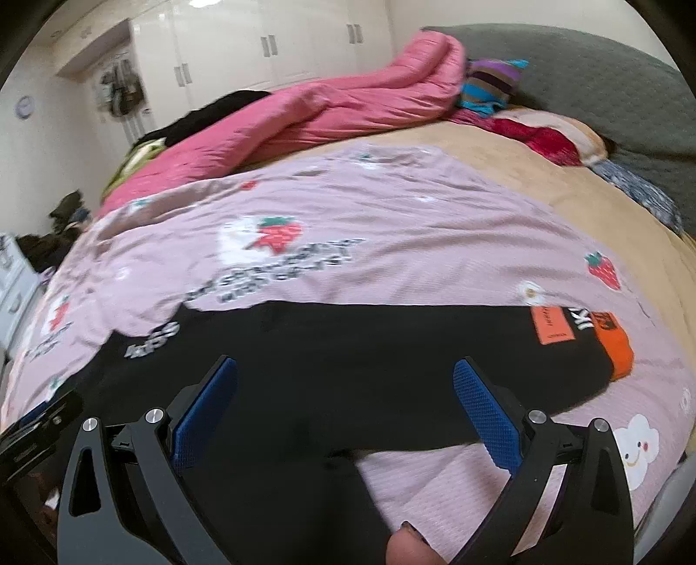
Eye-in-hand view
<question>What's the distance from my viewpoint to pixel 259,501 (centimeters)? Digits only.</question>
<answer>14.3</answer>
<question>Is it pixel 402,314 or pixel 142,151 that's farther from the camera?</question>
<answer>pixel 142,151</answer>
<question>How far into the scene is pixel 555,307, counting from the camera (centimeters)? Digits only.</question>
<answer>22.7</answer>
<question>How far into the scene is pixel 387,220, counting from the camera (centimeters)? Digits only.</question>
<answer>37.8</answer>
<question>How far is pixel 471,327 from me, looking through this camera (centimeters)? Digits only.</question>
<answer>23.2</answer>
<question>How far off is pixel 500,451 from pixel 555,307 (centimeters)? Digits only.</question>
<answer>24.6</answer>
